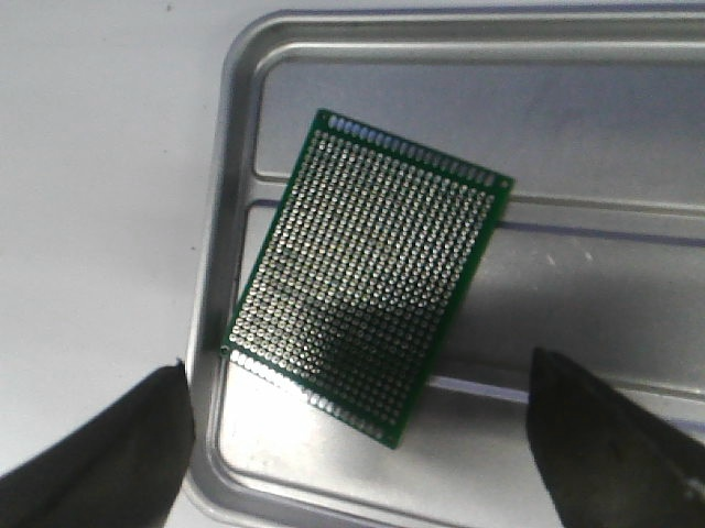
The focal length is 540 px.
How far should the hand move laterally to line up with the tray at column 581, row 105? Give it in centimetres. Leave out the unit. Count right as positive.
+6
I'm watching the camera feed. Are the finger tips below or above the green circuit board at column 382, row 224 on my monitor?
below
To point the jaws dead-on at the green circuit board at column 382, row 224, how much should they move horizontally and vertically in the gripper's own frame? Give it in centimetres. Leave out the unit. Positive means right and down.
(+1, -2)
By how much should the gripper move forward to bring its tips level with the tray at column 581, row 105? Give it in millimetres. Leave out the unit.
52
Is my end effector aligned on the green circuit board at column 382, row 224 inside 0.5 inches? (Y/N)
N
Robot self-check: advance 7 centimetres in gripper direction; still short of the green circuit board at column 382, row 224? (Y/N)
N
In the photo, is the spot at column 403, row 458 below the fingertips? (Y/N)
Y
